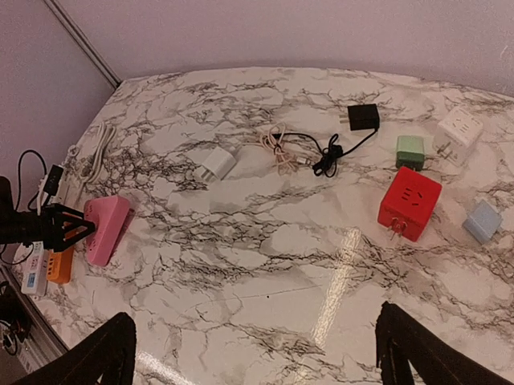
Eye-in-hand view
What lateral and vertical jog brings the TCP onto the line toward the white plug at [459, 131]? (Unit: centimetres)
=> Right 28.1 centimeters, then up 3.0 centimeters.
Which side of the fingers is the red cube at [407, 204] on, and how far over? (Unit: centimetres)
=> Right 17.6 centimeters.
wrist camera: gripper needs up or down to point at the black adapter at [363, 116]?
=> Up.
Do I correct left or right to get aligned with the black adapter at [363, 116]?
=> Right.
Along the gripper's forward direction, how far do the fingertips have left to the white plug at [459, 131]? (Unit: centimetres)
=> Around 23.5 centimeters.
Is the green cube at [409, 148] on the left or right of the gripper as seen in the photo?
=> Right.
Please estimate how far the red cube at [407, 204] lies ahead of the gripper tips along its pointing axis. (Unit: centimetres)
=> Around 17.9 centimeters.
Distance of the black adapter at [363, 116] from the lens? (Unit: centimetres)
=> Around 39.8 centimeters.
